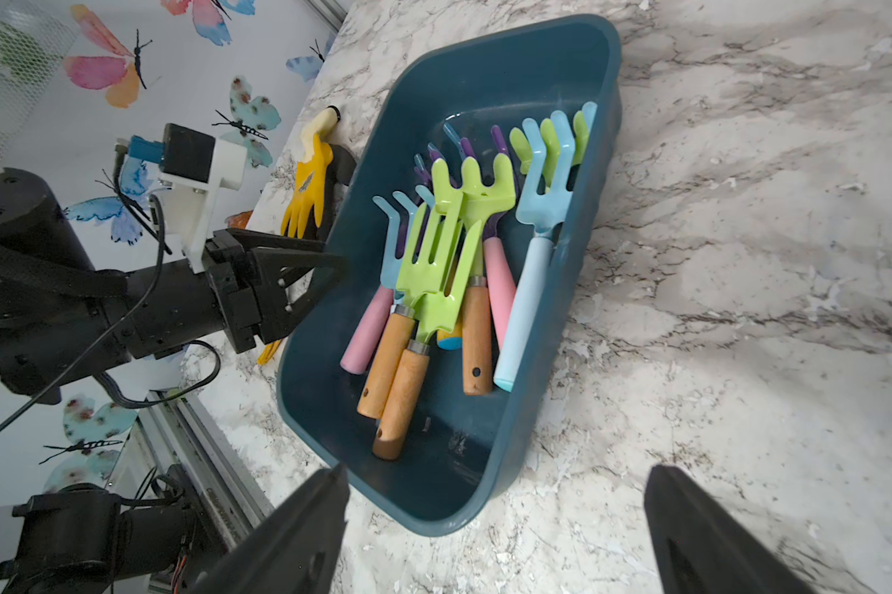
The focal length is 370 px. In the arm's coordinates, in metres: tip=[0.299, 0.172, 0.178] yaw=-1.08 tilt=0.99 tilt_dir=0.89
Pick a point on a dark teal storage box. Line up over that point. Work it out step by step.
Dark teal storage box: pixel (500, 78)
Going straight down, the gripper lands at: (631, 474)
Gap right in the picture: about -0.065 m
Gap up in the picture: about 0.316 m
Picture right, in the arm's axes = (cos(yaw), sin(yaw)) = (cos(-1.08), sin(-1.08)) = (0.471, -0.882)
Picture up, in the arm's axes = (-sin(yaw), cos(yaw)) = (0.882, 0.471)
Move = gap right * picture right + gap up * picture up = -0.065 * (0.471, -0.882) + 0.316 * (0.882, 0.471) = (0.248, 0.206) m
New position = tip + move = (0.299, 0.172) + (0.248, 0.206) = (0.547, 0.378) m
Distance to move = sqrt(0.248^2 + 0.206^2) = 0.322 m
Lined up before moving (within 0.02 m)? 0.322 >= 0.02, so no
